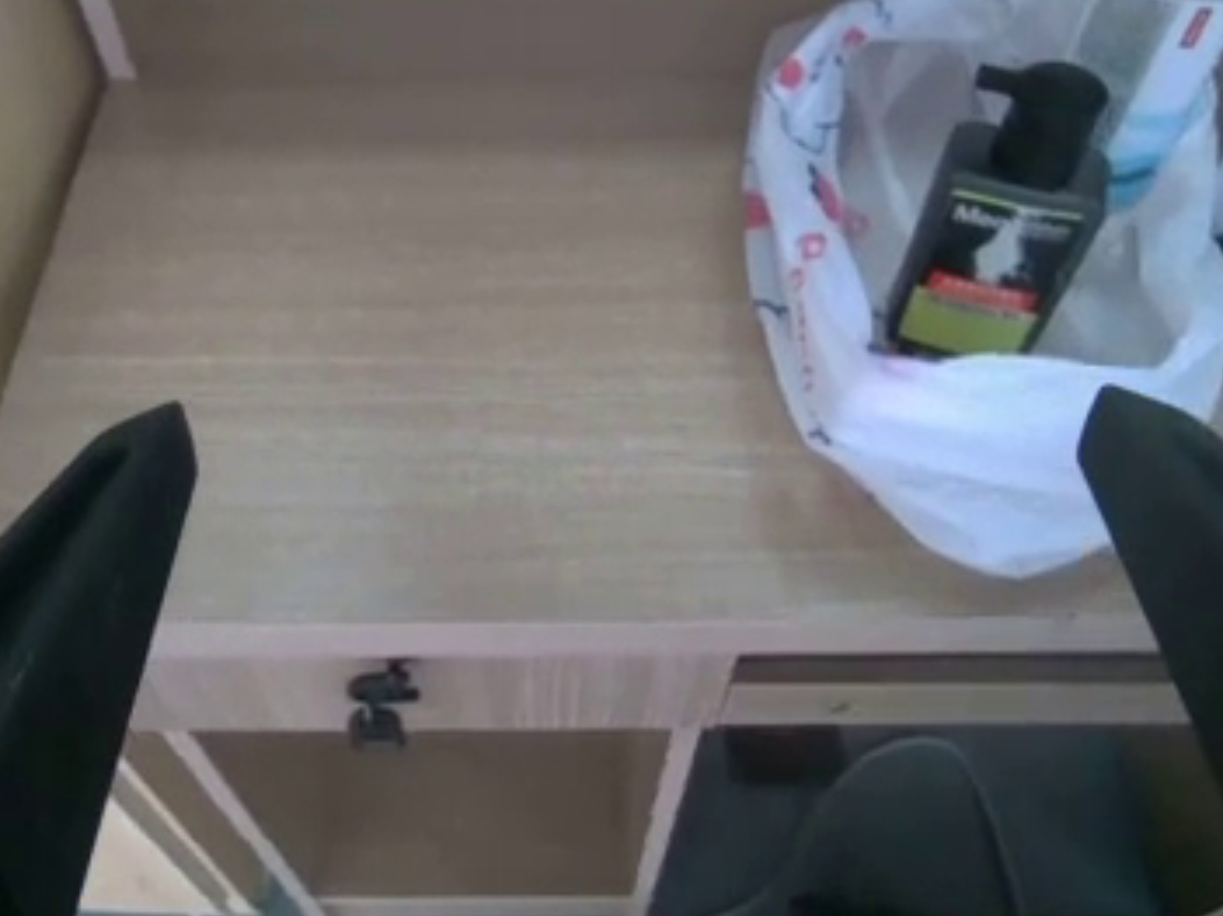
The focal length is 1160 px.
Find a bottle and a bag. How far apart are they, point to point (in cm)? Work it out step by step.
Bottle: at (1019, 189), depth ~ 41.7 cm
Bag: at (956, 430), depth ~ 38.6 cm
Offset in the image plane ~ 9.6 cm
Depth offset = 41.7 - 38.6 = 3.1 cm
Distance = sqrt(offset in the image plane**2 + depth offset**2) = sqrt(9.6**2 + 3.1**2) = 10.1 cm
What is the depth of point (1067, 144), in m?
0.404
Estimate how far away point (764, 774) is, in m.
1.095
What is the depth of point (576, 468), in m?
0.463
